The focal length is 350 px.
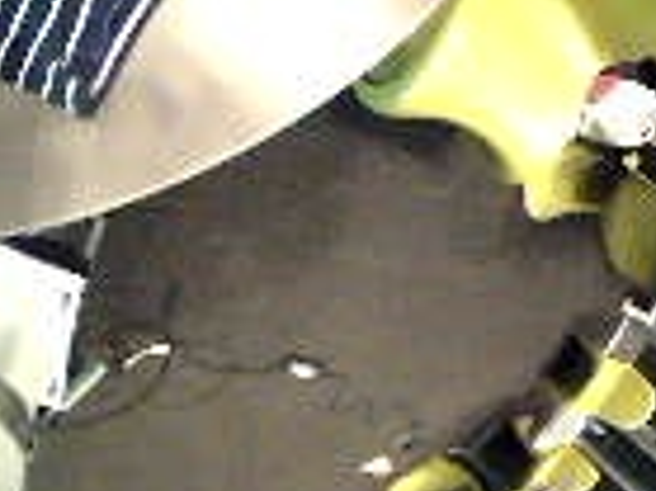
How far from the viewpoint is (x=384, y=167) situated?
1192mm

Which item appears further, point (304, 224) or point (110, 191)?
point (304, 224)

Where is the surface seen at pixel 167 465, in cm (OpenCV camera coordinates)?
(-76.1, 94.6, 138.6)

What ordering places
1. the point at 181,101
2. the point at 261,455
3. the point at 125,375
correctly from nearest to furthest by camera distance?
1. the point at 181,101
2. the point at 125,375
3. the point at 261,455

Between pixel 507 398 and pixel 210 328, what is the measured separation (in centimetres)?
212.9

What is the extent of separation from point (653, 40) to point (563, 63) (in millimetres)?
239

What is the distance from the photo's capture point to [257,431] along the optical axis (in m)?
1.478

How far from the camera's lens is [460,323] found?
1.659 meters

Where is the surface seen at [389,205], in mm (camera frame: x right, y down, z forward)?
(215, -146, 1255)

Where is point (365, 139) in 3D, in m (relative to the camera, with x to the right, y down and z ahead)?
(0.114, -0.345, 1.130)

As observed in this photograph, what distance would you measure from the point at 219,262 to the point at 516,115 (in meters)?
0.944

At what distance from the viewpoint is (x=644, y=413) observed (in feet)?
5.619

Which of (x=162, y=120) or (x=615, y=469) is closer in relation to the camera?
(x=162, y=120)

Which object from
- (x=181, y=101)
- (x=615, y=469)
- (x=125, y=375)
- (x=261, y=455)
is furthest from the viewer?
(x=615, y=469)

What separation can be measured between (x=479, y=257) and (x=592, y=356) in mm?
1431

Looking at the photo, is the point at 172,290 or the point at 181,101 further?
the point at 172,290

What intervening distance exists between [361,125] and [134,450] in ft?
5.099

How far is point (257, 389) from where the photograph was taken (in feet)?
4.539

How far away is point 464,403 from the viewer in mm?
2003

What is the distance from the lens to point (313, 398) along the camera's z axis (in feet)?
4.961

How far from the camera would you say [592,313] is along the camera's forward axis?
223.1cm

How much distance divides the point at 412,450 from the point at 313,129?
6.546 feet

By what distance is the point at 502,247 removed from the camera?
1.549 metres
